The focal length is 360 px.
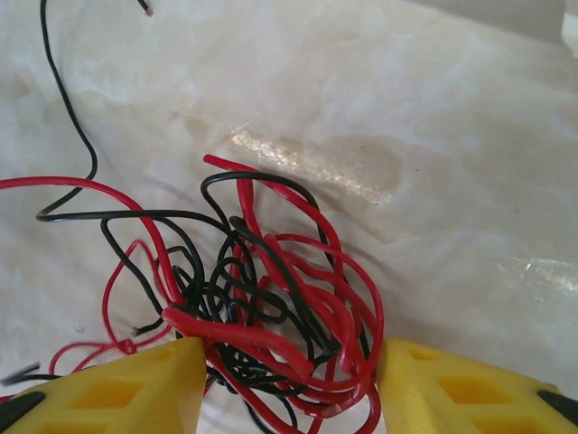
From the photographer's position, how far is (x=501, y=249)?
0.09 metres

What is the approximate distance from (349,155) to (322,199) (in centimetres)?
1.5

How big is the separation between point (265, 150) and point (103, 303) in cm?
9.5

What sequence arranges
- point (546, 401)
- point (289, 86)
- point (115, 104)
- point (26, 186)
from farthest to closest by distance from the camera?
point (26, 186), point (115, 104), point (289, 86), point (546, 401)

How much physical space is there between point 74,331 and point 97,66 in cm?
11.2

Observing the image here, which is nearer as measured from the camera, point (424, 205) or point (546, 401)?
point (546, 401)

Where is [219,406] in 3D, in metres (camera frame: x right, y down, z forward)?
(-0.025, 0.067, 0.128)

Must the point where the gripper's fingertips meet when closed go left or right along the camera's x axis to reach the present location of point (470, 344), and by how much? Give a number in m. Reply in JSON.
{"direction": "right", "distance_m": 0.049}

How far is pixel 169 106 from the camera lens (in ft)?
0.42

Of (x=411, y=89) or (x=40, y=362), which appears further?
(x=40, y=362)

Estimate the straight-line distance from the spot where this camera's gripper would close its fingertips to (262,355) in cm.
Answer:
0.8

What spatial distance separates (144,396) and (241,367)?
0.153 feet

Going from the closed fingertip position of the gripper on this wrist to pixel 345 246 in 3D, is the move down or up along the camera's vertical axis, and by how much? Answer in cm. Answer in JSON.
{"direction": "up", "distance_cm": 2.8}

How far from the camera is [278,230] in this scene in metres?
0.12

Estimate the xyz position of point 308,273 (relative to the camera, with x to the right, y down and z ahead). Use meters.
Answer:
(0.006, 0.016, 0.108)

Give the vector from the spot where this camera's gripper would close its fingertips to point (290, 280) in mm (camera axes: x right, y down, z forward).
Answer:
(0, -19, 4)

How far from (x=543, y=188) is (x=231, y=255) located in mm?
91

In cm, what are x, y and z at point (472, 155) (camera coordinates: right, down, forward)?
(4.9, -1.7, 9.4)

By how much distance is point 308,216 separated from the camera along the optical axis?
11.1 centimetres

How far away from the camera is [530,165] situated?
8.9cm

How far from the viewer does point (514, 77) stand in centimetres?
8.9

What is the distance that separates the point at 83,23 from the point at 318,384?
159 mm

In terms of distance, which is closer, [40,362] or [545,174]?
[545,174]

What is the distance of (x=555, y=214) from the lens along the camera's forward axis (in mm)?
88

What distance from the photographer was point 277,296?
113 mm

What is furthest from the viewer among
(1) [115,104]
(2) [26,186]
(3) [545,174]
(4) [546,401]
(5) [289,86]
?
(2) [26,186]

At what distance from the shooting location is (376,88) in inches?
4.01
